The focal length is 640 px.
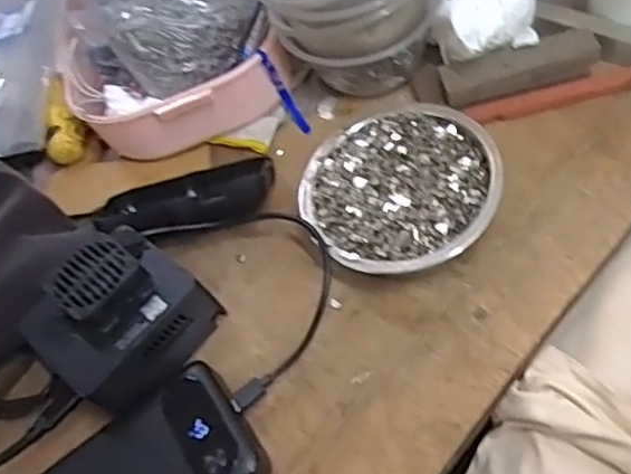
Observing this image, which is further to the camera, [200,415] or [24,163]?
[24,163]

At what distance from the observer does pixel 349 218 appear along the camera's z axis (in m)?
0.394

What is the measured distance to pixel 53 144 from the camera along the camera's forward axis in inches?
19.51

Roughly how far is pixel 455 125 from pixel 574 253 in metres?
0.112

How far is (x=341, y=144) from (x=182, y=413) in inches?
7.09

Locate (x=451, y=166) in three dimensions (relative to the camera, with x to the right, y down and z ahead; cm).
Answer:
(8.6, -4.5, 39.5)

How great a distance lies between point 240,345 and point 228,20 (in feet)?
0.721

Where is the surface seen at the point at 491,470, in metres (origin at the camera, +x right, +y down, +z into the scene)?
(0.100, 0.129, 0.362)

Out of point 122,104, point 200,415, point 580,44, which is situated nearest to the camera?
point 200,415

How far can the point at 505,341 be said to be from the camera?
350 mm

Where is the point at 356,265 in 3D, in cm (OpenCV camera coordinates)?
(2.5, 1.5, 37.3)

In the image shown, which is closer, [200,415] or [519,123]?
[200,415]

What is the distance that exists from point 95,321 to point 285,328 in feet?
0.327

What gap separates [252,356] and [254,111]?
7.01 inches

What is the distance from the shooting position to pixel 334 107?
0.473 m

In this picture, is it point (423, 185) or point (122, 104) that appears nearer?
point (423, 185)

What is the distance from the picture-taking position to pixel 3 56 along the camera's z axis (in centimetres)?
55.4

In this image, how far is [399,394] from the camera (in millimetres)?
355

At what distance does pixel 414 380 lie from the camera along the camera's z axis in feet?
1.166

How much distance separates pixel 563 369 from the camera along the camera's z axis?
1.151ft

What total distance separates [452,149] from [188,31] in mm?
197

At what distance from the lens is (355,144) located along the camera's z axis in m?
0.419

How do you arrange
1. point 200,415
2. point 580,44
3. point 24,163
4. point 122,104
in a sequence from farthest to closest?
point 24,163, point 122,104, point 580,44, point 200,415
